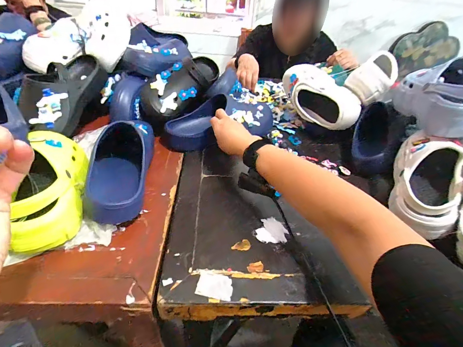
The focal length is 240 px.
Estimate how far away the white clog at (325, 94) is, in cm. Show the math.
Edge pixels: (284, 72), (352, 125)
True size ≈ 23.6 cm
Apparent size = √((352 - 284)² + (125 - 72)²) = 86 px
Distance from the camera = focal length · true size / apparent size = 240 · 23.6 / 86 = 65.9 cm
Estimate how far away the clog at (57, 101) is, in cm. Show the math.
Edge pixels: (21, 85), (105, 85)
True size ≈ 19.6 cm
Apparent size = 105 - 21 = 84 px
Distance from the camera = focal length · true size / apparent size = 240 · 19.6 / 84 = 56.0 cm
